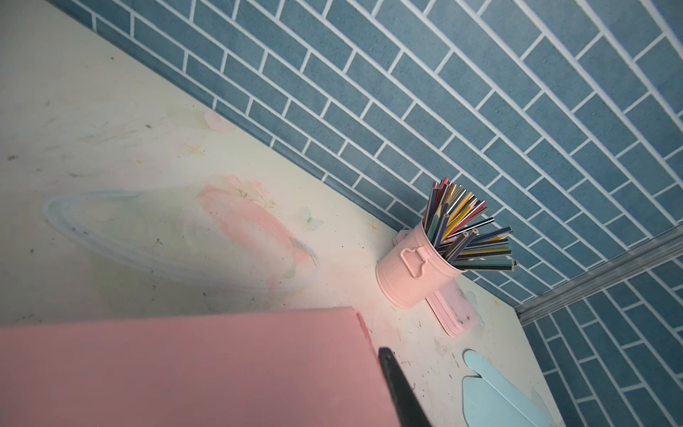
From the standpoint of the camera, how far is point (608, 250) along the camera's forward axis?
536 millimetres

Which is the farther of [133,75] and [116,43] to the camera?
[116,43]

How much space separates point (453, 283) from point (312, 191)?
0.321 meters

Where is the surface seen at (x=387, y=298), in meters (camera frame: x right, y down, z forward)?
(0.065, 0.114, 0.392)

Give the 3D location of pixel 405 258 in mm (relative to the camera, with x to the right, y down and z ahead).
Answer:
(87, 50, 361)

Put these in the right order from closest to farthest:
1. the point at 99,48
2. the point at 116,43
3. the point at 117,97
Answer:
the point at 117,97 → the point at 99,48 → the point at 116,43

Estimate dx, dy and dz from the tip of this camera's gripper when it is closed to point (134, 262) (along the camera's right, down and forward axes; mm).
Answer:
(-203, -15, 135)

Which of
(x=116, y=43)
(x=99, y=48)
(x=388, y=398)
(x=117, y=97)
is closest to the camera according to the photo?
(x=388, y=398)

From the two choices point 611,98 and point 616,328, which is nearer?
point 611,98

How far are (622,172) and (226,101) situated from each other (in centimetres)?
74.8

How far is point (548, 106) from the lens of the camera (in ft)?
1.301

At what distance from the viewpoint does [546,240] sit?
543mm

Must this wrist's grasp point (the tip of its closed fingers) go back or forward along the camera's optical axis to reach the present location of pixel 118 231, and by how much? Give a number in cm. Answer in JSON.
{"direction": "forward", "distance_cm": 14.4}

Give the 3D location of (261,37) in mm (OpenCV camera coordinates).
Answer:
(-141, -288, 398)

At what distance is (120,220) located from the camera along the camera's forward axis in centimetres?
24.6

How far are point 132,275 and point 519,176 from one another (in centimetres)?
60.2

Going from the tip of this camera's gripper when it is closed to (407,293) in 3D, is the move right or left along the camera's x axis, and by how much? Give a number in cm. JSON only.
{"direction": "right", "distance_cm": 9.5}

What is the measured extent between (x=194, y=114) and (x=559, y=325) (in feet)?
2.988

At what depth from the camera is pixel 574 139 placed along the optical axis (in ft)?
1.374

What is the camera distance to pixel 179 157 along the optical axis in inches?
13.22

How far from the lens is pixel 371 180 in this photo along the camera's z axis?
0.517 metres

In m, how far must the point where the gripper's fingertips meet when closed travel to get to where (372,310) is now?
0.277

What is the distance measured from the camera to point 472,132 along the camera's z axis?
43.4 cm

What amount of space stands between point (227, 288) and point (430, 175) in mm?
409

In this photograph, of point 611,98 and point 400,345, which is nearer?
point 400,345

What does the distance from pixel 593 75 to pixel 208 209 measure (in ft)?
1.938

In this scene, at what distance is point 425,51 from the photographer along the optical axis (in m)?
0.377
